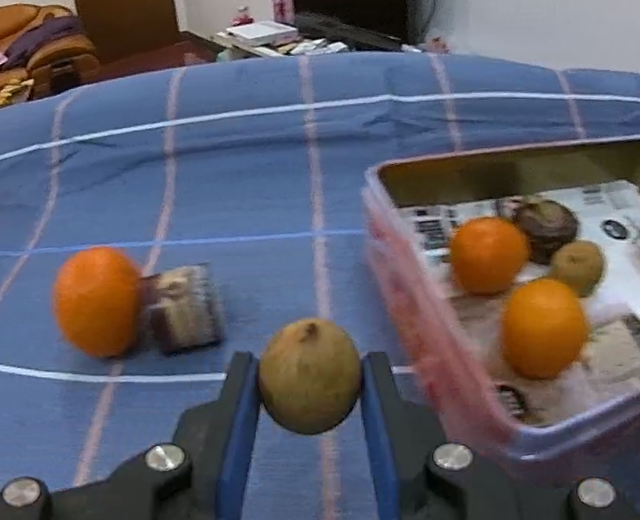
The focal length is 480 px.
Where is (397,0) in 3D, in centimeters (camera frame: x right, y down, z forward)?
(25.9, -84.7, 138.7)

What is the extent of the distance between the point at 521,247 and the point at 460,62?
0.160 m

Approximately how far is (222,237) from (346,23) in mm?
1674

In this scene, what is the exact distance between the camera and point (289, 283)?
0.228m

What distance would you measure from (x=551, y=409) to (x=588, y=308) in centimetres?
6.3

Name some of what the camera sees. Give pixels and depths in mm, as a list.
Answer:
- small brown-green round fruit [310, 376]: 106 mm
- cut chunk [183, 309]: 183 mm
- pink tin [447, 376]: 146 mm
- blue checked cloth [10, 454]: 151 mm

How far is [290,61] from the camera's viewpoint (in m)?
0.305

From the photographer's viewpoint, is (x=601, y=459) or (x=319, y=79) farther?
(x=319, y=79)

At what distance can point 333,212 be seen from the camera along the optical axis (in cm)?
26.8

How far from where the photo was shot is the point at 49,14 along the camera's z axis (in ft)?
9.451

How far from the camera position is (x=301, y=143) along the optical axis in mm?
283

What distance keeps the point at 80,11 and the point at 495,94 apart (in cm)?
426.6

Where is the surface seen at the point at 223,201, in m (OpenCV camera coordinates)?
(-0.057, -0.035, 0.276)

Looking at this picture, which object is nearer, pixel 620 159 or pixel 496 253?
pixel 496 253

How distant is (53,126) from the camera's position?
298 millimetres

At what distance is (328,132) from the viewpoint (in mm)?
283

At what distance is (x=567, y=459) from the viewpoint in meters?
0.120

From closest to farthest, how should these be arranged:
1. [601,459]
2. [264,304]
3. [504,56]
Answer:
1. [601,459]
2. [264,304]
3. [504,56]
